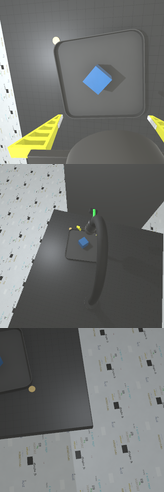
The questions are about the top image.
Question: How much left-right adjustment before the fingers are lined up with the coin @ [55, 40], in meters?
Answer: 0.123 to the left

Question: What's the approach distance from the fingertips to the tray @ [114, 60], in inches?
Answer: 8.0

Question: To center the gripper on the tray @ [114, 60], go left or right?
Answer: right

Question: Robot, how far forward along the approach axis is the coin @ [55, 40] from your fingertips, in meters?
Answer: 0.234

